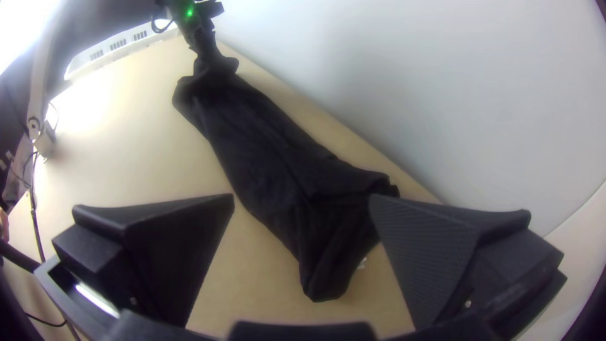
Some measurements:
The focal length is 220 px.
depth check: the spot at x=449, y=89 beyond the spot at x=314, y=8?
Answer:
no
How far from the spot at x=314, y=8 is the spot at x=298, y=40, in inches? Answer in a sentence.
Answer:
From the spot at x=298, y=40 to the spot at x=314, y=8 it is 4.7 inches.
What distance separates the spot at x=360, y=17 from the camera, in inches? Answer in a sentence.
Answer:
The distance from the camera to the spot at x=360, y=17 is 18.4 inches.
how far away is the spot at x=298, y=40 from the camera in this shot
In inches, please. Answer in a sentence.
Answer:
Measured from the camera, the spot at x=298, y=40 is 24.5 inches away.
Of the two, the spot at x=369, y=153 and the spot at x=178, y=45, which is closest to the camera? Answer in a sentence.
Answer:
The spot at x=369, y=153 and the spot at x=178, y=45 differ in depth, and the closer of them is the spot at x=369, y=153.
The spot at x=202, y=42 — depth, in inches? Tell me briefly.
Answer:
The spot at x=202, y=42 sits 15.0 inches from the camera.
